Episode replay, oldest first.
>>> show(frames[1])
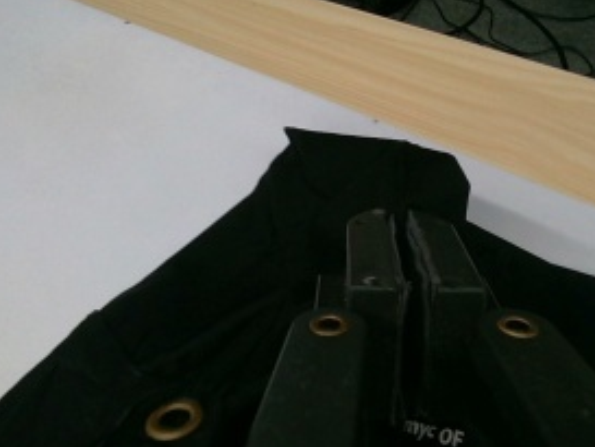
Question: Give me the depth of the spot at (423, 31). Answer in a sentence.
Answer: The photo places the spot at (423, 31) at a depth of 11.7in.

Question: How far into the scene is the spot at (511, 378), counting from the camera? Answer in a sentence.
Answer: The spot at (511, 378) has a depth from the camera of 2.3in.

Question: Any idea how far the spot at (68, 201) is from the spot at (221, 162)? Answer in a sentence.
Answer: The segment joining the spot at (68, 201) and the spot at (221, 162) has a length of 3.2in.

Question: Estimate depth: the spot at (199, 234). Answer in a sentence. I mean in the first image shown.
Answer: From the look of it, the spot at (199, 234) is 8.0in from the camera.

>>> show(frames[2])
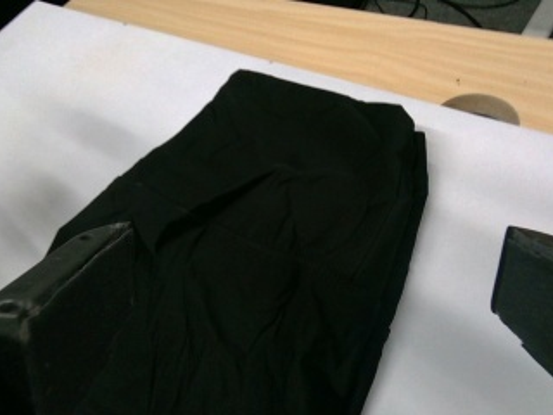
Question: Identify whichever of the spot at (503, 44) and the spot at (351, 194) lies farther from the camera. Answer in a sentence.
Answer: Ranking the spot at (503, 44) and the spot at (351, 194) by depth, the farther comes out as the spot at (503, 44).

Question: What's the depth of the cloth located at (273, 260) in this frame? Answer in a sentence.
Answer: Looking through the camera, the cloth located at (273, 260) is about 7.1in away.

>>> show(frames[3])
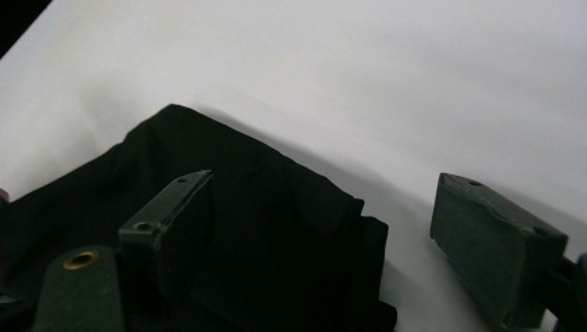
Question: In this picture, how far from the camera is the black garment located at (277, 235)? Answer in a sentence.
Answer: Seen from the camera, the black garment located at (277, 235) lies at a depth of 4.3in.

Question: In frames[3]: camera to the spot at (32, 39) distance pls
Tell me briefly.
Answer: The depth of the spot at (32, 39) is 15.9in.

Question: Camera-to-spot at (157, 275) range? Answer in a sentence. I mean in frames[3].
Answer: The distance between the lens and the spot at (157, 275) is 2.5in.

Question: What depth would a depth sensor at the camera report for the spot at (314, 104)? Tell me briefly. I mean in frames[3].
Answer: From the lens, the spot at (314, 104) is about 5.7in away.

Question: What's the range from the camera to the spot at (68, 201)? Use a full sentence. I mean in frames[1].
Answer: The distance from the camera to the spot at (68, 201) comes out to 9.9in.

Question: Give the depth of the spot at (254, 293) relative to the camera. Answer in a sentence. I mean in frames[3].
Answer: Along the camera's viewing axis, the spot at (254, 293) is 4.0in out.

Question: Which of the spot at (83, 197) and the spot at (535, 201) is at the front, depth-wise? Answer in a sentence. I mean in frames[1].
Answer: In the depth comparison of the spot at (83, 197) and the spot at (535, 201), the closer one is the spot at (535, 201).

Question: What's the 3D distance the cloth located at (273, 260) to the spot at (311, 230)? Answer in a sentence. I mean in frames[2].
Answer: The cloth located at (273, 260) and the spot at (311, 230) sit about 0.9in from each other.

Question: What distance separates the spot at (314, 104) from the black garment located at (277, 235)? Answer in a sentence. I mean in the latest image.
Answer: Measured point to point, the spot at (314, 104) and the black garment located at (277, 235) are 2.7in apart.

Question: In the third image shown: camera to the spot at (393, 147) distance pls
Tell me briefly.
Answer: The spot at (393, 147) sits 4.7in from the camera.

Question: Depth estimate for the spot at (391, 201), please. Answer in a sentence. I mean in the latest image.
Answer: Relative to the camera, the spot at (391, 201) sits at a depth of 4.4in.

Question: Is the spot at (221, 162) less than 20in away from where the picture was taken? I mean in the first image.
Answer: yes

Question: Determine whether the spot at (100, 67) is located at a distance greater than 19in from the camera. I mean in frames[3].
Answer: no

